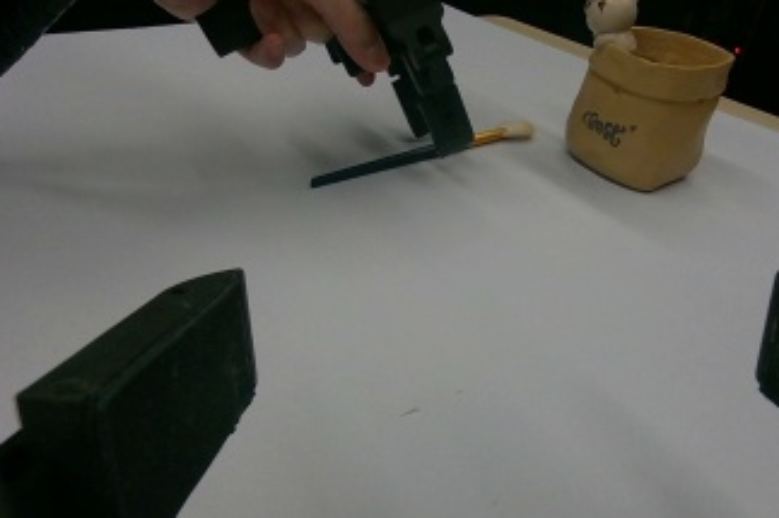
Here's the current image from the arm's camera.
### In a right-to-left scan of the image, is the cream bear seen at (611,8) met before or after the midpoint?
before

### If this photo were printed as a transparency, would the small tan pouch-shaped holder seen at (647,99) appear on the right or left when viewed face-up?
right

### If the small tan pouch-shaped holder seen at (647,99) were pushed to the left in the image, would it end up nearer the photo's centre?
yes

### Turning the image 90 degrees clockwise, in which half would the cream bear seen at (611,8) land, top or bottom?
bottom

